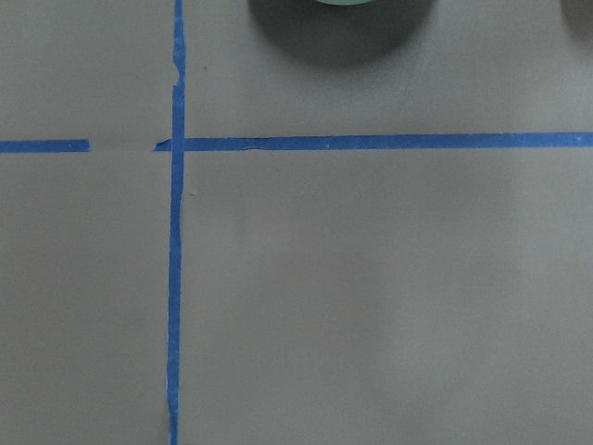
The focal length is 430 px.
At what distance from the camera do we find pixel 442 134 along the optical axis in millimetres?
302

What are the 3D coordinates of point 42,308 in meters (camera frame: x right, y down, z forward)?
(-0.203, 0.069, 0.339)

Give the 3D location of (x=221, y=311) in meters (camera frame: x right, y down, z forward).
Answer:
(-0.057, 0.067, 0.321)

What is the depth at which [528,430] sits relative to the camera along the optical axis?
294mm

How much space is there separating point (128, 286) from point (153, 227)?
5.0 centimetres

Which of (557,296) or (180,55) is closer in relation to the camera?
(557,296)

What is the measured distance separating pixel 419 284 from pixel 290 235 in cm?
9.8

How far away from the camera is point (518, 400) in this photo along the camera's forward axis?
29.5cm

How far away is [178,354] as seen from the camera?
0.33 m

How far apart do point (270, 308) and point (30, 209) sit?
207 millimetres

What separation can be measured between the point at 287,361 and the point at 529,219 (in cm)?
19.8

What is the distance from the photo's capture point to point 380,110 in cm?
30.7

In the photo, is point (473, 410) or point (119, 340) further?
point (119, 340)

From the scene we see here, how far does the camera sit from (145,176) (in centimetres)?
32.8

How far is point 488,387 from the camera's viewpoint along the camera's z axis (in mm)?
298

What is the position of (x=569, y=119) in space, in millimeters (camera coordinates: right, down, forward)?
(185, -70, 291)

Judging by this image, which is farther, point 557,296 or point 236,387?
point 236,387

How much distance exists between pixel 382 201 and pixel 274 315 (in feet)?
0.38

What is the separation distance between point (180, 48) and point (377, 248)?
0.21 m

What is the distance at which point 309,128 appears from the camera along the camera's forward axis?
31.3cm

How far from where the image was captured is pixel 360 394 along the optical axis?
1.012 feet
